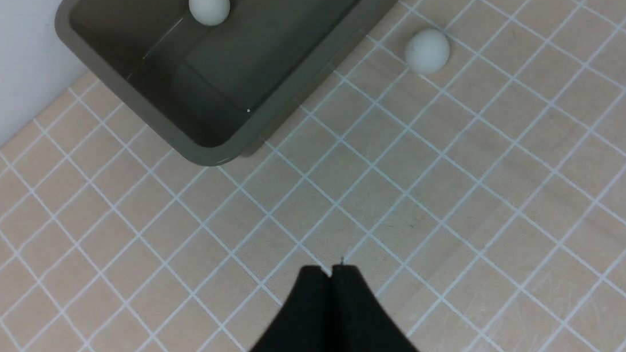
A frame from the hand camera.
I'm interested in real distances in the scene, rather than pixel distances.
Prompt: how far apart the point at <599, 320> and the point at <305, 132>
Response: 285 millimetres or so.

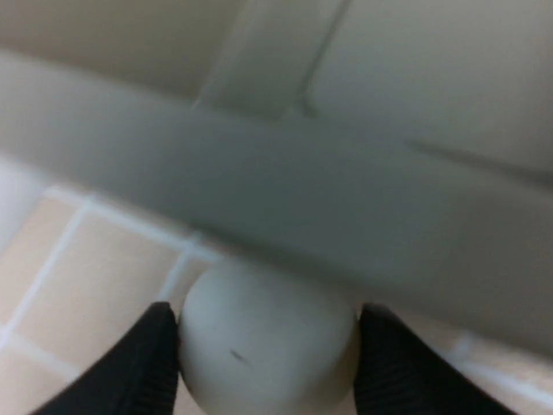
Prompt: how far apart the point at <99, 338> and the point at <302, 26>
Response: 126 millimetres or so.

